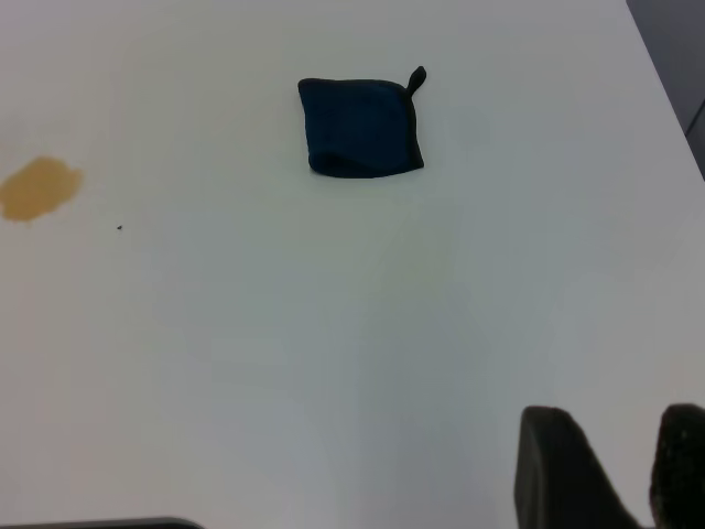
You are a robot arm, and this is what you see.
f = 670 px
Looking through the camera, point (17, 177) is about 61.1 cm away.
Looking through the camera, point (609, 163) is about 62.0 cm away.
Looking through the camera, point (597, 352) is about 51.7 cm away.
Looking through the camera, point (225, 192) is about 60.2 cm away.
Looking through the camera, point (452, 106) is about 66.1 cm away.
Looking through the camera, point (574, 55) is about 70.0 cm away.
